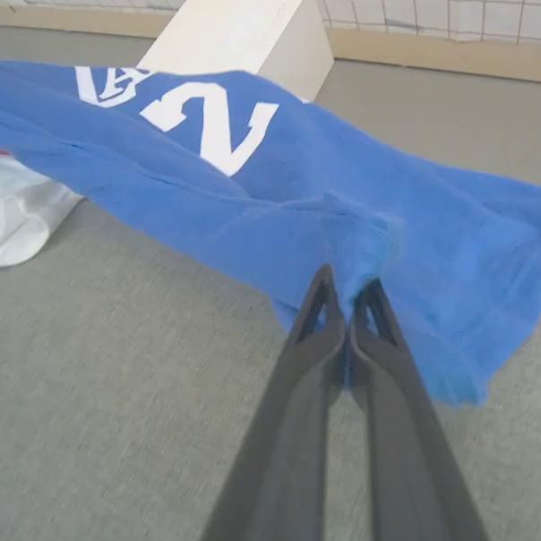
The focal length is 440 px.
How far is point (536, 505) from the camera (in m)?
0.142
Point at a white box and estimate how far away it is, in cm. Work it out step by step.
Location: (244, 27)
Edge pixels: (173, 17), (329, 47)
Apparent size = sqrt((329 - 173)^2 + (47 - 17)^2) = 159 px
Physical size ≈ 26.6 cm
Depth = focal length * physical size / apparent size = 440 * 26.6 / 159 = 73.6 cm
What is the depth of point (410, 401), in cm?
6.9
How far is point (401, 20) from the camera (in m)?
0.672
